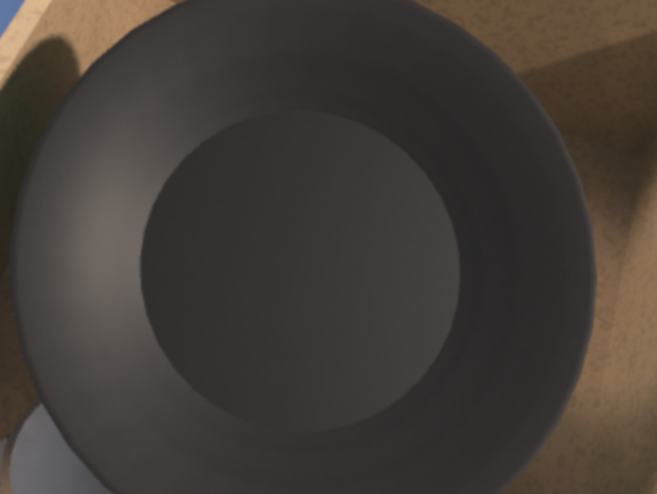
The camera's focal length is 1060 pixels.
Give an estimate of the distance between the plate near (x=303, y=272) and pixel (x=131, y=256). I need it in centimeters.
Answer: 6.5 cm
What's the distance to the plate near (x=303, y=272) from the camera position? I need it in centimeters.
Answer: 40.0 cm
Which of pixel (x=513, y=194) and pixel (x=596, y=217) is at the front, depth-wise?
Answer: pixel (x=513, y=194)
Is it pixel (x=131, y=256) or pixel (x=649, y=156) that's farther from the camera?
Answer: pixel (x=649, y=156)
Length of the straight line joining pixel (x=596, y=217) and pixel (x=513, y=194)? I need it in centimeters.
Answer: 17.2 cm
